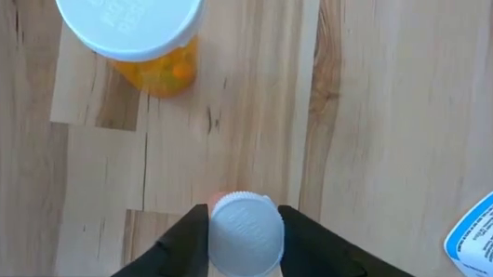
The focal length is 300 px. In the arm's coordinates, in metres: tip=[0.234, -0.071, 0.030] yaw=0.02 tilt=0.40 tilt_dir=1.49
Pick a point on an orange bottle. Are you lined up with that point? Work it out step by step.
Orange bottle: pixel (141, 40)
Spot straight below the gripper: (248, 220)
Gap right in the image: about -0.034 m
Gap up in the image: about 0.057 m
Image right, in the arm's axes = (cos(yaw), sin(yaw)) = (cos(0.02), sin(0.02)) = (1.000, 0.020)
Image up, in the arm's axes = (-sin(yaw), cos(yaw)) = (-0.020, 1.000)
Move = gap right * image right + gap up * image up = -0.034 * (1.000, 0.020) + 0.057 * (-0.020, 1.000) = (-0.035, 0.056) m
New position = tip + move = (0.234, -0.071) + (-0.035, 0.056) = (0.199, -0.015) m
Distance to move = sqrt((-0.035)^2 + 0.056^2) = 0.066 m
Lined up (within 0.02 m)? 0.066 >= 0.02, so no
